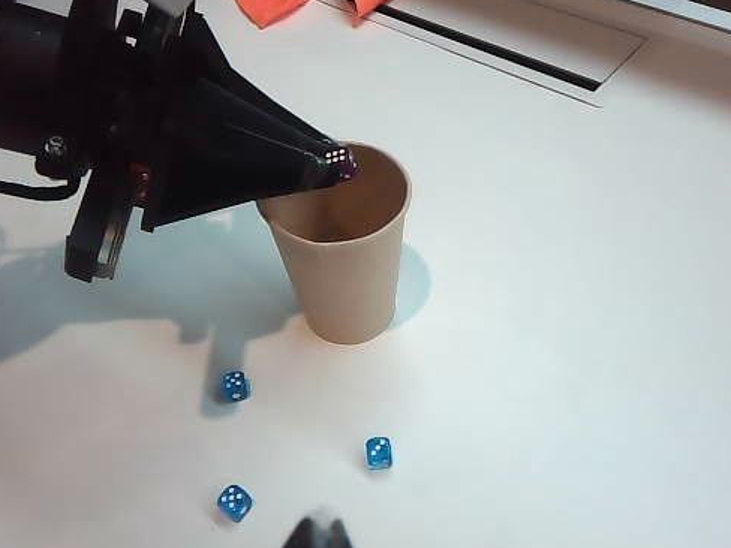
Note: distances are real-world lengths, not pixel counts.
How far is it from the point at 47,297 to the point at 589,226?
33.7cm

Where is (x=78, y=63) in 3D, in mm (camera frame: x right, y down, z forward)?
(-107, -79, 257)

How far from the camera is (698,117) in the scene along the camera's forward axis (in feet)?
1.60

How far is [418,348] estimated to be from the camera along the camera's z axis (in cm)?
37.6

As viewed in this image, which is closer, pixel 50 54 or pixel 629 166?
pixel 50 54

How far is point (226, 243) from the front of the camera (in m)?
0.44

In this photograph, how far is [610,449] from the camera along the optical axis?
0.33 m

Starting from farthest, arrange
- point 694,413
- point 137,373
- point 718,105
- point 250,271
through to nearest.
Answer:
point 718,105 > point 250,271 > point 137,373 > point 694,413

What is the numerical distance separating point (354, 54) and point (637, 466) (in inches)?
15.63

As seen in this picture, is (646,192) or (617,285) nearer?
(617,285)

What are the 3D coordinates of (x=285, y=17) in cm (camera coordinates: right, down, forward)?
(-7.3, -23.4, 61.9)

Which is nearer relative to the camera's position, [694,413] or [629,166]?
[694,413]

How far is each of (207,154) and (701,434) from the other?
267 mm

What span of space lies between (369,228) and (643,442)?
0.18 metres

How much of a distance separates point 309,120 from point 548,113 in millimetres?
181

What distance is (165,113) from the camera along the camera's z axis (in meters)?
0.26

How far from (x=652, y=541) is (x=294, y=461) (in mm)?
168

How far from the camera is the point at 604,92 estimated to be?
1.686 feet

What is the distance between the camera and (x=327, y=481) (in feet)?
1.08

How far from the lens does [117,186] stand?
0.844 ft

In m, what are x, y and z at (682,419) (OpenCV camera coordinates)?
(0.157, 0.072, 0.337)

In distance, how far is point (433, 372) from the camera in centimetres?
36.6

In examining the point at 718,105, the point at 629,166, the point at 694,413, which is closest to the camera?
the point at 694,413
